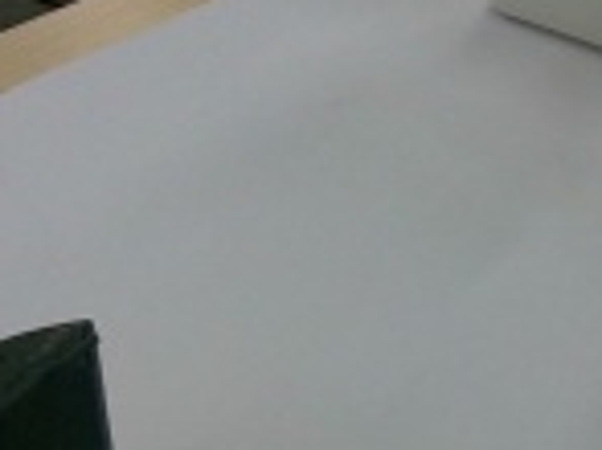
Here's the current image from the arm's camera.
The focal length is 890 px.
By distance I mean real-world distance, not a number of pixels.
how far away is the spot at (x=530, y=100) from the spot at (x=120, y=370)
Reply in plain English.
Straight line: 209 mm.
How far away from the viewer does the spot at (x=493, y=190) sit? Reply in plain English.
It's 335 mm away.
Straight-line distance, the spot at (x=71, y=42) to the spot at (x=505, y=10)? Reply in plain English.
The distance is about 227 mm.
